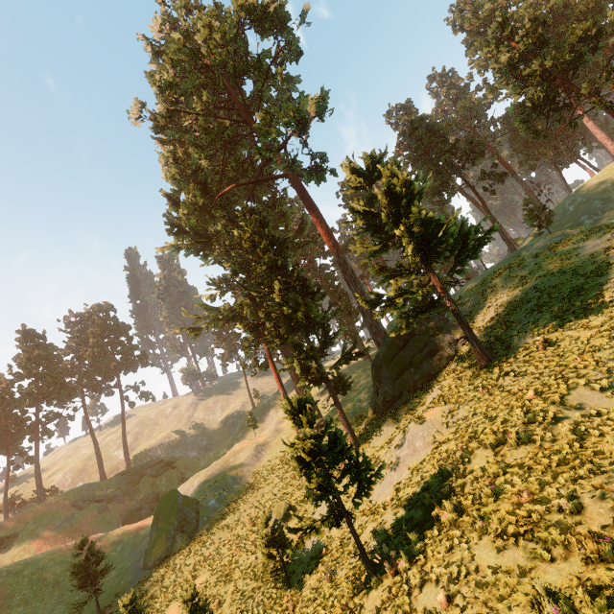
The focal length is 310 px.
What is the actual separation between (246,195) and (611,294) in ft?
134

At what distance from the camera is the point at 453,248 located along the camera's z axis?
20656mm

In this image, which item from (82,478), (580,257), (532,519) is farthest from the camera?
(82,478)

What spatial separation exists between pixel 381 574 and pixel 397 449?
7.52 metres

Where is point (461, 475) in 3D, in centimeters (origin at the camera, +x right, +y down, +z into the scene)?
(532, 578, 1055)

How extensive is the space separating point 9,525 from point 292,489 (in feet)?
147

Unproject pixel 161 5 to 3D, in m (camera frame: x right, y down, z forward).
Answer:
(-19.97, -41.46, 42.19)

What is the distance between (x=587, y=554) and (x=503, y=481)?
3.36 metres

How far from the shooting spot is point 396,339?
2659 cm

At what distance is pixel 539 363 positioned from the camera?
1470 cm

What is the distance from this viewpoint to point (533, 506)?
7129 mm

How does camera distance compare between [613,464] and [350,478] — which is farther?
[350,478]

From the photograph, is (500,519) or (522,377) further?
(522,377)

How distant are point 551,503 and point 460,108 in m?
71.2

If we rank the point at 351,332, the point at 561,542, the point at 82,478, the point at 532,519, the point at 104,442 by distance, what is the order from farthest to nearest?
1. the point at 104,442
2. the point at 82,478
3. the point at 351,332
4. the point at 532,519
5. the point at 561,542

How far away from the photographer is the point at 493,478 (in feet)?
31.3

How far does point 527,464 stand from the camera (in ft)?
29.4

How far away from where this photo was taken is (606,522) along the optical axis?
6191mm

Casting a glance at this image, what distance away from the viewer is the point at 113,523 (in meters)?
44.0

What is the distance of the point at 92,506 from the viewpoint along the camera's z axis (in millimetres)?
45969

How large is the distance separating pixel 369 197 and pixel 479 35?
60.0m

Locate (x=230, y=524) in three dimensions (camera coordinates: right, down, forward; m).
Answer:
(-6.36, 18.13, 25.61)

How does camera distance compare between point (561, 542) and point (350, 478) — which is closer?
point (561, 542)
